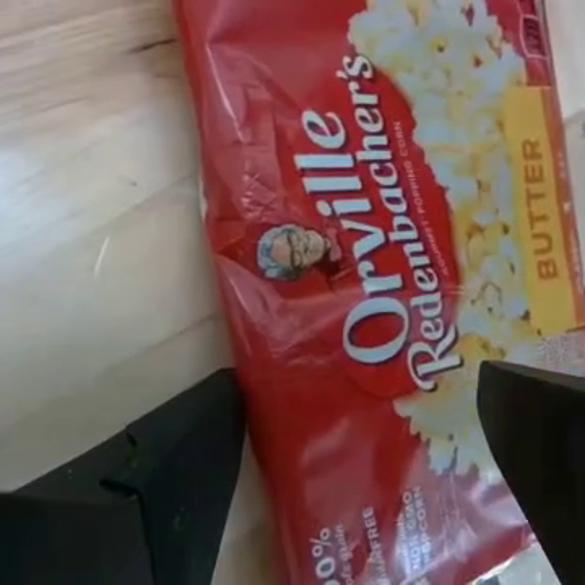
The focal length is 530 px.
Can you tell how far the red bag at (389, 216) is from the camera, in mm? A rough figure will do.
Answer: 111 millimetres
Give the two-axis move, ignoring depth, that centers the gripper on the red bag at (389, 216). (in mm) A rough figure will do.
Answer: right: 6 millimetres, up: 33 millimetres
